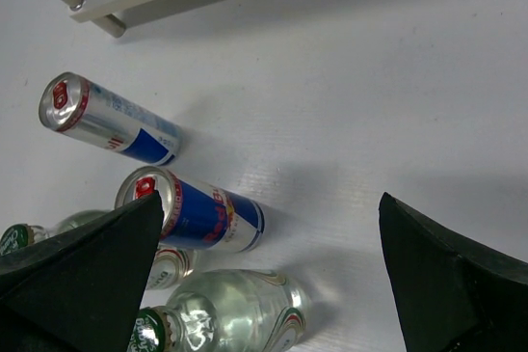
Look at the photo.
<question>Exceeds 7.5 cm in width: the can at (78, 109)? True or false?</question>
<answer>false</answer>
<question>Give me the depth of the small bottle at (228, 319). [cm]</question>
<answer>21.4 cm</answer>
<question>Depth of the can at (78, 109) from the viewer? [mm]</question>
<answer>307 mm</answer>
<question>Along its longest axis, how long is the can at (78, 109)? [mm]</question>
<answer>137 mm</answer>
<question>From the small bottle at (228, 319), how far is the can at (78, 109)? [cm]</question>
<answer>21.1 cm</answer>
